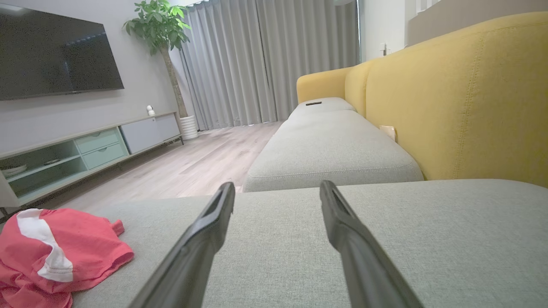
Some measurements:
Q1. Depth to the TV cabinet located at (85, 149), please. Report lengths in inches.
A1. 72.8 inches.

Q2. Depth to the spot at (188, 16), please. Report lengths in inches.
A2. 137.9 inches.

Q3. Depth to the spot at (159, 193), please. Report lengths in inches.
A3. 61.7 inches.

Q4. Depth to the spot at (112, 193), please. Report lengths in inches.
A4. 68.5 inches.

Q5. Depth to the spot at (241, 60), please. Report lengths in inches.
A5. 142.1 inches.

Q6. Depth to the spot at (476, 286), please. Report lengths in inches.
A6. 8.0 inches.

